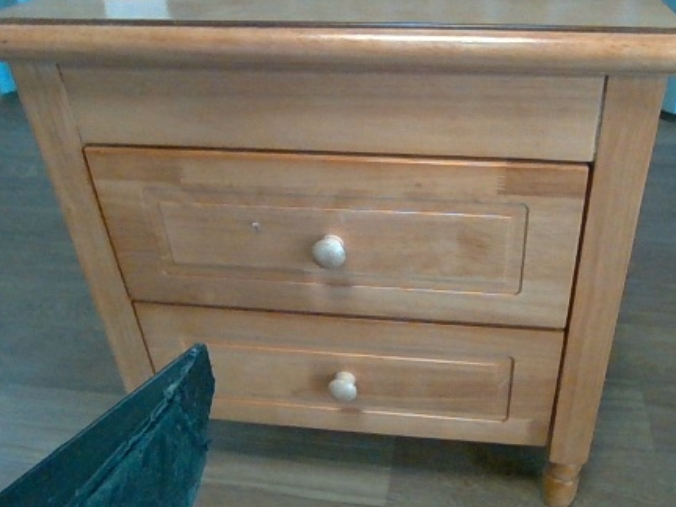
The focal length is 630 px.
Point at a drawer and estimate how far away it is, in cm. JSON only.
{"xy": [443, 242], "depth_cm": 47.1}
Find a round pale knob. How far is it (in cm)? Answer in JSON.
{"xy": [345, 383], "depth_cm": 54.7}
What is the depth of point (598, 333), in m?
0.504
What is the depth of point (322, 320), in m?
0.529
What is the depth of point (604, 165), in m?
0.426
